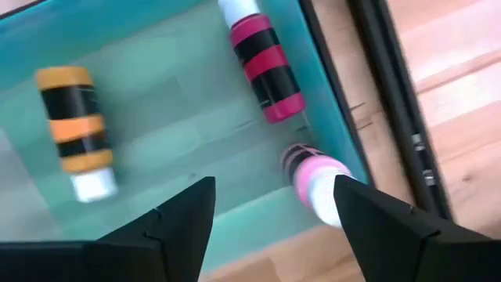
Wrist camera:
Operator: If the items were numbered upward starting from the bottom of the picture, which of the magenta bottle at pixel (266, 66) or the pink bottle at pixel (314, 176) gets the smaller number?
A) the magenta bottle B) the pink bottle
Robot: B
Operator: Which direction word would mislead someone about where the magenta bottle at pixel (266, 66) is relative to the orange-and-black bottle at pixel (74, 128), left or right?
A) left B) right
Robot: A
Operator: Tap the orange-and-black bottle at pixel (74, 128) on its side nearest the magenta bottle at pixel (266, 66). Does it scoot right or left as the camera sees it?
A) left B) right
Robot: A
